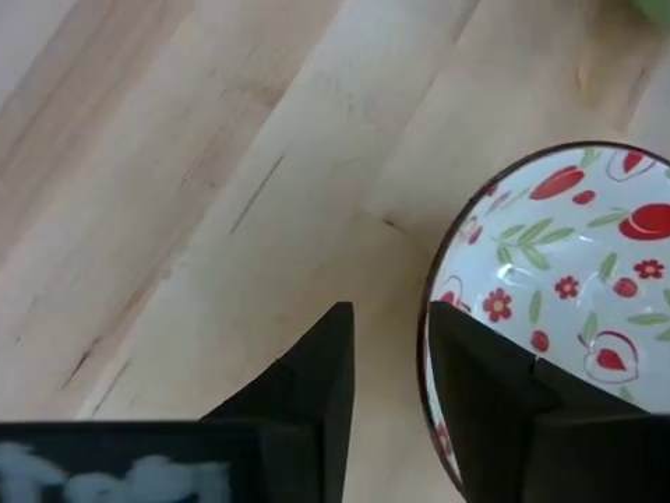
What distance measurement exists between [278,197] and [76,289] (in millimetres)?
74

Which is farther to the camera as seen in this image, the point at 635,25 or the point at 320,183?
the point at 635,25

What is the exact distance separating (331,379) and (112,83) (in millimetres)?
141

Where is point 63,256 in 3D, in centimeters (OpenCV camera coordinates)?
(-8.9, 0.2, 15.3)

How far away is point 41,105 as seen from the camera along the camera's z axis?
0.508 ft

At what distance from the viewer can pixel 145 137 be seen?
0.16 m

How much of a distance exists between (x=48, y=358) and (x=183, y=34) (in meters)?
0.12

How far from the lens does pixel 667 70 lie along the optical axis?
0.669 ft

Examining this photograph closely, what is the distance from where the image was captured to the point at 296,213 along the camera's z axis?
16.8 cm

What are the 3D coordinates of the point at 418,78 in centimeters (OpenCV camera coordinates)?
(3.4, -6.9, 18.1)

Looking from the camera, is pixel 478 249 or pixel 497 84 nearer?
pixel 478 249

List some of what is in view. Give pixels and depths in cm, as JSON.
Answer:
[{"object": "patterned mini bowl", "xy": [599, 302], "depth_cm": 17.2}]

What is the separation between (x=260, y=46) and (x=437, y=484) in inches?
7.02

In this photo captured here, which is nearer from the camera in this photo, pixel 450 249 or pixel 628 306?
pixel 450 249

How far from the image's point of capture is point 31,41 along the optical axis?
0.16 metres

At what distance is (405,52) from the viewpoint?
181 mm

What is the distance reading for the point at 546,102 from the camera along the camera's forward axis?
0.626 feet

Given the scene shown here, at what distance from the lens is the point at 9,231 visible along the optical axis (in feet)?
0.49
